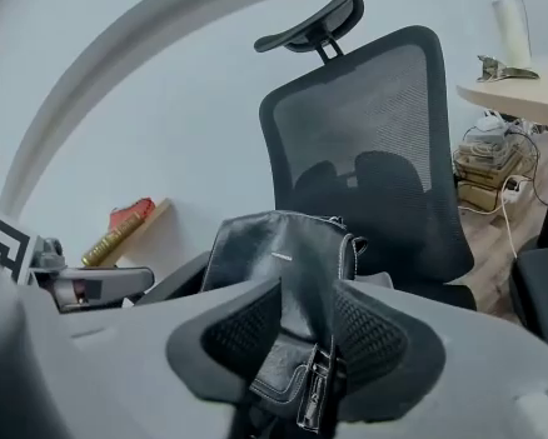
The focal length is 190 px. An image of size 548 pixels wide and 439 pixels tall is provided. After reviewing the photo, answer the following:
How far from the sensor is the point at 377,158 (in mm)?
326

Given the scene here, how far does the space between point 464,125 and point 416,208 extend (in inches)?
42.00

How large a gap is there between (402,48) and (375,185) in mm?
313

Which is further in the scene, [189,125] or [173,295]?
[189,125]

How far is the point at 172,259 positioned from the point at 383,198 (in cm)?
106.0

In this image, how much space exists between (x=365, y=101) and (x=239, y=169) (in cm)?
58.2

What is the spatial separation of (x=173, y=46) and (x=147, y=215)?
2.170ft

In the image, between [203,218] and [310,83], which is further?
[203,218]

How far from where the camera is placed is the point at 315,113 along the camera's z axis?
0.433m

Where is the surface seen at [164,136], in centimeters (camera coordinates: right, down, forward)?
(-47.4, -33.0, 71.6)

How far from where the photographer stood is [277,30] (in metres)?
0.525

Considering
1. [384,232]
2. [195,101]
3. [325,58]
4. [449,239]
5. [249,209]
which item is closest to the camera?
[449,239]

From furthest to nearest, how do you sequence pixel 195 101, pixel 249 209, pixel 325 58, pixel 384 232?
1. pixel 249 209
2. pixel 195 101
3. pixel 325 58
4. pixel 384 232

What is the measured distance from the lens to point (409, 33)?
21.1 cm

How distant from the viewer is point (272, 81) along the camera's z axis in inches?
24.70

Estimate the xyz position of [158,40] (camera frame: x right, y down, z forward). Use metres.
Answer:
(-0.511, -0.688, 0.523)

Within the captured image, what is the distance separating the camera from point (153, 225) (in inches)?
35.73

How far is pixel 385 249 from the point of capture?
349 mm

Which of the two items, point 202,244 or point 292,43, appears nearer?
point 292,43

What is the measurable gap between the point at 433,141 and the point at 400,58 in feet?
0.673

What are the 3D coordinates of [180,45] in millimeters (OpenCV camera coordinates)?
(-405, -660, 543)

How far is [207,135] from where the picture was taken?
0.724 metres

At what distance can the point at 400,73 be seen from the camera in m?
0.262
